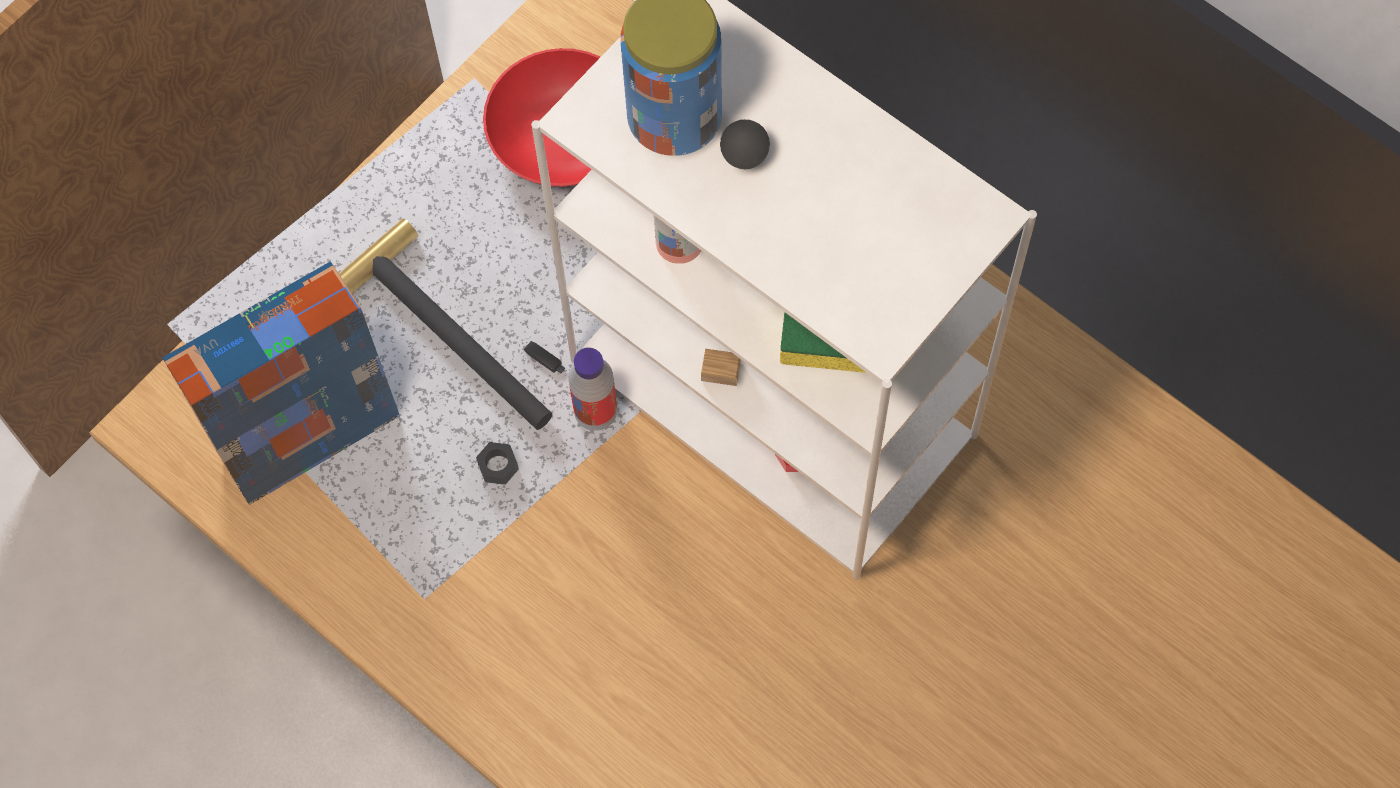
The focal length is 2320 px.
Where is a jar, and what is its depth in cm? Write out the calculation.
Location: (672, 74)
Opposite edges: (623, 77), (721, 77)
Size in the image = 721 - 623 = 98 px
Actual size ~ 8.1 cm
Depth = focal length * actual size / size in the image = 2320 * 8.1 / 98 = 191.8 cm
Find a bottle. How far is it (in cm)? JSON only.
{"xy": [592, 390], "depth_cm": 238.9}
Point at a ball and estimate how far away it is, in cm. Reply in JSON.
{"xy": [744, 144], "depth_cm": 197.4}
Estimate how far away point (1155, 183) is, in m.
2.43
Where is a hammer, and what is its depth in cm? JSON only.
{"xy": [438, 318], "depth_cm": 250.8}
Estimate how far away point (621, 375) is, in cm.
249.9
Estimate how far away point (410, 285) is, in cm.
252.5
